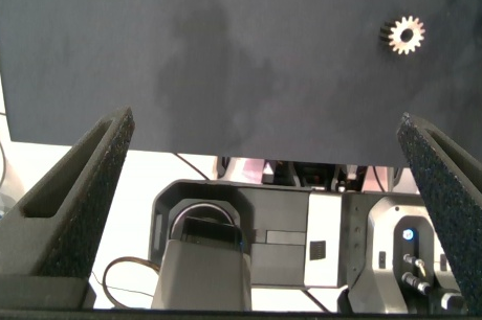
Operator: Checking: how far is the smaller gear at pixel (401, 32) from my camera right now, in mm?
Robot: Approximately 379 millimeters
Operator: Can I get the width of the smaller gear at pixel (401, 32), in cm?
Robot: Approximately 4.3 centimeters
